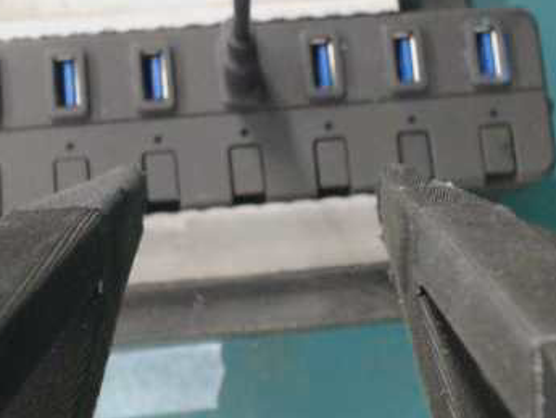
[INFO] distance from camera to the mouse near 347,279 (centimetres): No mouse visible
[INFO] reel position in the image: No reel in view
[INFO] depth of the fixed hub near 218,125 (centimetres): 25.1
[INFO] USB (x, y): 242,68
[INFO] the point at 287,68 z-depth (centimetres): 25.5
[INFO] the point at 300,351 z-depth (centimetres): 29.9
